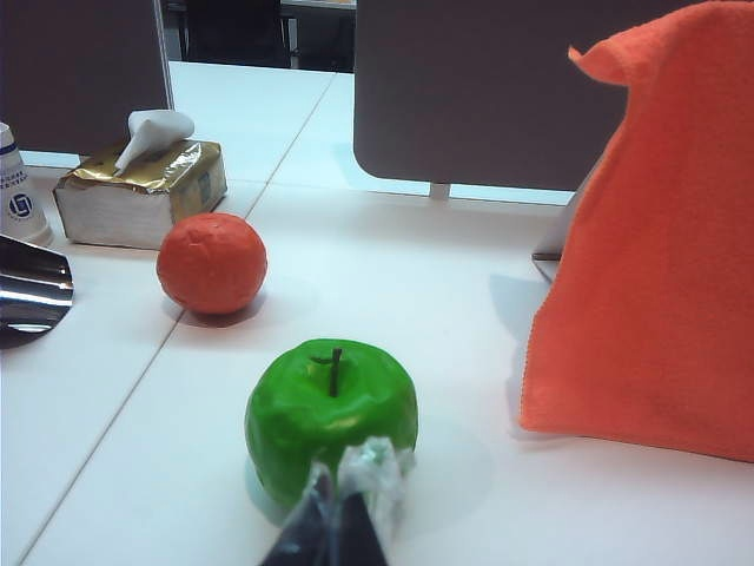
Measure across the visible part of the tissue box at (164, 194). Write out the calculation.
Real size ≈ 15.5 cm
Edges: (57, 203), (225, 190)
Size in the image = sqrt((225 - 57)^2 + (203 - 190)^2) = 169 px
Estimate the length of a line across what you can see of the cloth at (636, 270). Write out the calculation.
Real size ≈ 22.1 cm
Edges: (636, 27), (636, 442)
Size in the image = 442 - 27 = 415 px
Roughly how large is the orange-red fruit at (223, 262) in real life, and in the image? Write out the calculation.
Real size ≈ 7.1 cm
Edges: (157, 262), (266, 262)
Size in the image = 266 - 157 = 109 px
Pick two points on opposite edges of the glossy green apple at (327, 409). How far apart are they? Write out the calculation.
Real size ≈ 7.6 cm
Edges: (248, 447), (406, 372)
Size in the image = sqrt((406 - 248)^2 + (447 - 372)^2) = 175 px
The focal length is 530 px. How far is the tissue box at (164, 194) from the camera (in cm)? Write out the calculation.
Distance from the camera = focal length * real size / size in the image = 530 * 15.5 / 169 = 48.6 cm
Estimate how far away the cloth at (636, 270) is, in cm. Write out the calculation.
Distance from the camera = focal length * real size / size in the image = 530 * 22.1 / 415 = 28.2 cm
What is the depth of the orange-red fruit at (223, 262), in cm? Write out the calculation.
Distance from the camera = focal length * real size / size in the image = 530 * 7.1 / 109 = 34.5 cm
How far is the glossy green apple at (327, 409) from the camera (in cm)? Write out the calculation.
Distance from the camera = focal length * real size / size in the image = 530 * 7.6 / 175 = 23.0 cm
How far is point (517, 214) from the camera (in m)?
0.60
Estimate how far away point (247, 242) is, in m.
0.36
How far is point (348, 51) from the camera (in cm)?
274.8
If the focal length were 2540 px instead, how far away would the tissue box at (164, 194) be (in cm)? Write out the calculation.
Distance from the camera = focal length * real size / size in the image = 2540 * 15.5 / 169 = 233.0 cm
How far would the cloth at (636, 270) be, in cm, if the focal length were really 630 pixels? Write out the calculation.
Distance from the camera = focal length * real size / size in the image = 630 * 22.1 / 415 = 33.5 cm
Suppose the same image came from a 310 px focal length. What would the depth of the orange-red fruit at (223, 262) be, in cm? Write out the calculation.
Distance from the camera = focal length * real size / size in the image = 310 * 7.1 / 109 = 20.2 cm
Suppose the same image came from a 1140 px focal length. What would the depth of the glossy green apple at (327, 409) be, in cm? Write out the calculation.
Distance from the camera = focal length * real size / size in the image = 1140 * 7.6 / 175 = 49.5 cm
